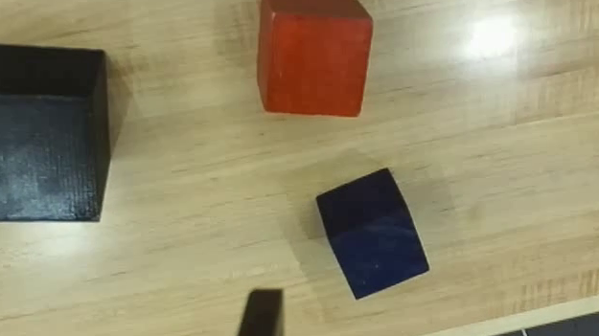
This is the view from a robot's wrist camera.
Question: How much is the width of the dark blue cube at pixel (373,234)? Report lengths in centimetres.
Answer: 5.0 cm

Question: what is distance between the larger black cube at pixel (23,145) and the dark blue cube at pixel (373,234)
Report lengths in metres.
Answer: 0.190 m

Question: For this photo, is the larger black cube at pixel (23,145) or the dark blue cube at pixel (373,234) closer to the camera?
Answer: the larger black cube

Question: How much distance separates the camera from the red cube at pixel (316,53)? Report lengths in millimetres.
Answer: 338 mm

